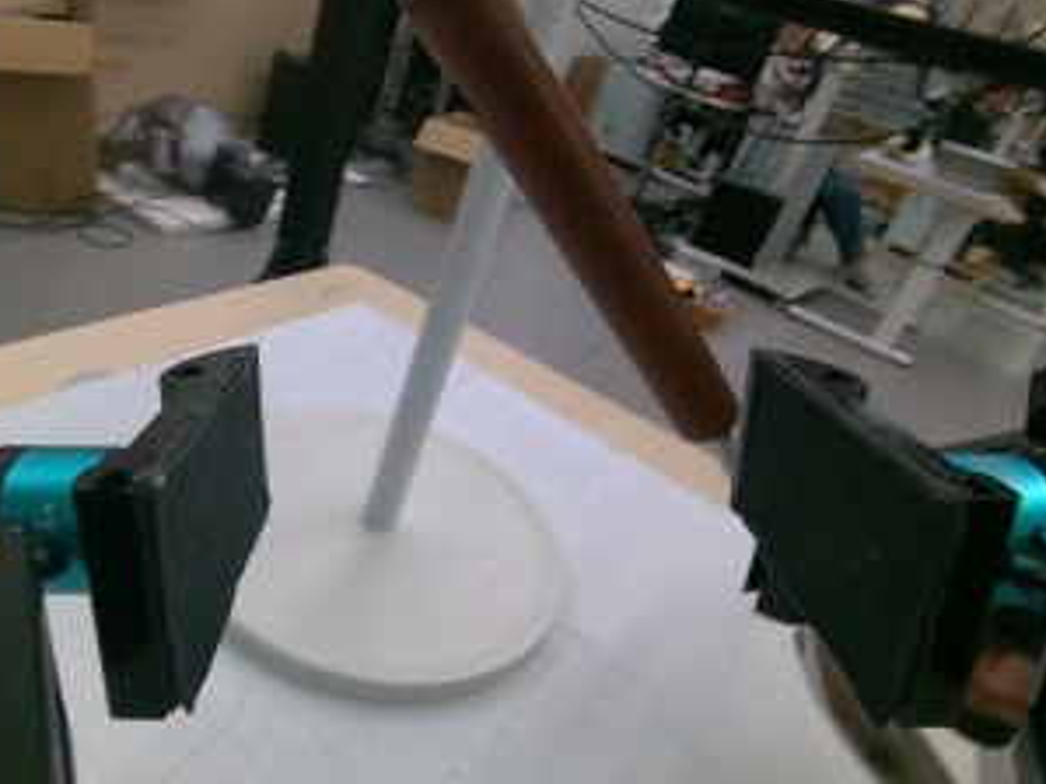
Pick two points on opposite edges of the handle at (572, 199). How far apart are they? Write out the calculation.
Real size ≈ 1.5 cm
Opposite edges: (541, 220), (611, 175)
Apparent size = √((611 - 541)² + (220 - 175)²) = 83 px
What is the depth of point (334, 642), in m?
0.328
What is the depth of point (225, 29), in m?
2.958
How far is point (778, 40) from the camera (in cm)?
335.6
